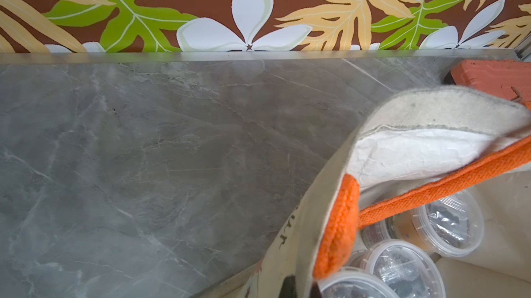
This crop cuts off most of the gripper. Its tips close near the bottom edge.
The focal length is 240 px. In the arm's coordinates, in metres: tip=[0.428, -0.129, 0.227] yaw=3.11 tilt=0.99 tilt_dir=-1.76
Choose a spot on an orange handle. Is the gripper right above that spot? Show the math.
Orange handle: at (340, 227)
Where the gripper would land: (255, 296)
Offset right in the image ≈ 0.009 m
Offset up in the image ≈ 0.018 m
Image right, in the arm's axes = (cos(yaw), sin(yaw)) = (cos(3.11), sin(3.11)) = (-1.000, 0.032)
Image up, in the arm's axes = (-sin(yaw), cos(yaw)) = (-0.032, -1.000)
Move = offset right × image right + offset up × image up = 0.009 × (-1.000, 0.032) + 0.018 × (-0.032, -1.000) = (-0.010, -0.018) m
New position = tip + move = (0.428, -0.129) + (-0.010, -0.018) = (0.418, -0.147) m
Distance to move = √((-0.010)² + (-0.018)²) = 0.021 m
Lined up (within 0.02 m)? 0.021 ≥ 0.02, so no
